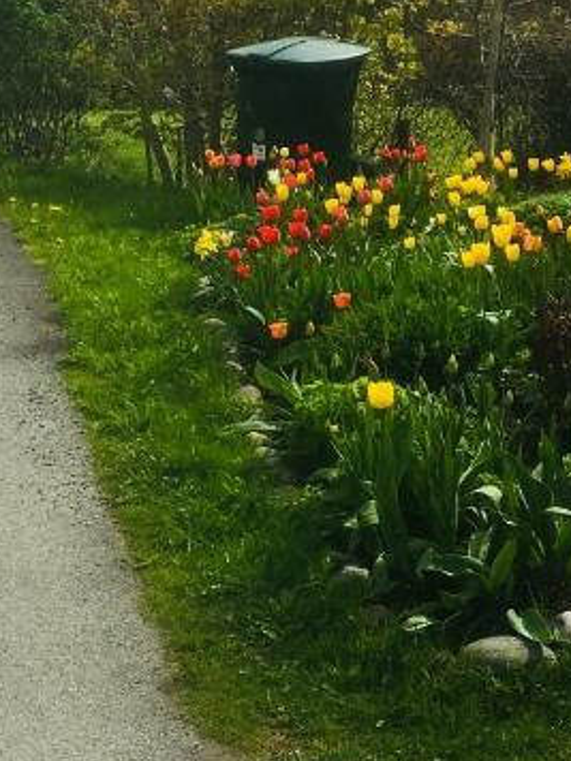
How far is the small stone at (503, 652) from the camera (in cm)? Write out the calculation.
Endpoints: (460, 655), (536, 655)
Real size ≈ 24.6 cm
Size in pixels = 536 − 460 = 76 px
Focal length ≈ 1460 px
Depth = focal length × real size ÷ size in pixels = 1460 × 24.6 ÷ 76 = 472.6 cm
